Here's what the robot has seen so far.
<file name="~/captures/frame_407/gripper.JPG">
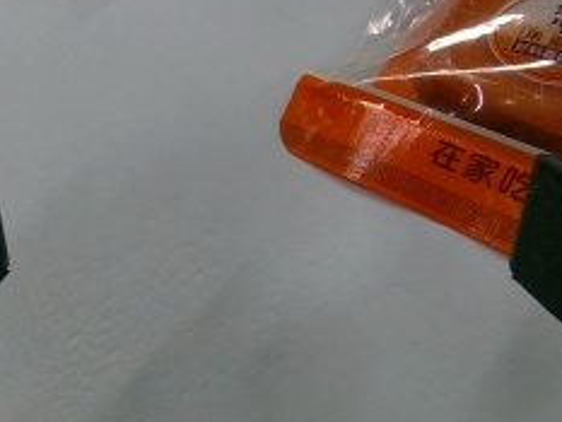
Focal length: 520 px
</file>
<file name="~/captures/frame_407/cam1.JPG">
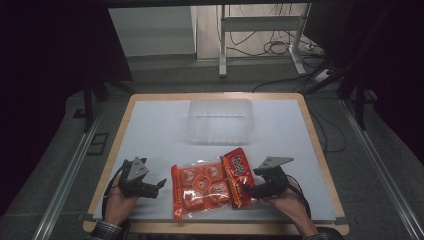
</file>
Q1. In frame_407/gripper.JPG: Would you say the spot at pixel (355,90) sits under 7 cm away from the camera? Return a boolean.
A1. False

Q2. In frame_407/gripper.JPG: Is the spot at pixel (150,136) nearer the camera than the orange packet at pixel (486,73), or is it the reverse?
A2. The orange packet at pixel (486,73)

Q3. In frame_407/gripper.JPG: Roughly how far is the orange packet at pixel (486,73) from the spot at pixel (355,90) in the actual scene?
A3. 3.5 cm

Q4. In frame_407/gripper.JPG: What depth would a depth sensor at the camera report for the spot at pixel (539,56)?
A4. 14.4 cm

